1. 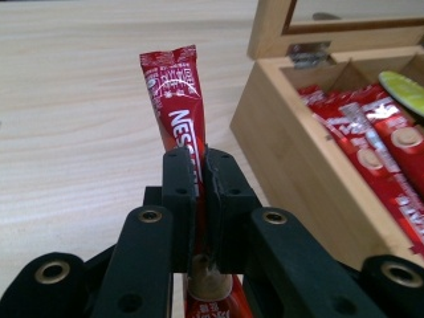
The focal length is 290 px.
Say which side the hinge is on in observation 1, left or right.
right
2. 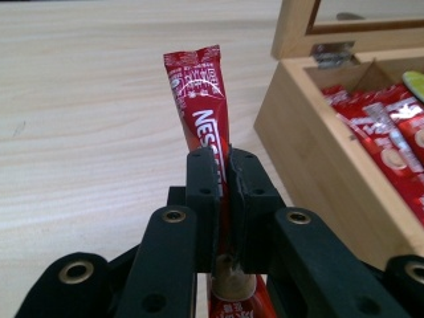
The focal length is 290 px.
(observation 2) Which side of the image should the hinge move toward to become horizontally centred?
left
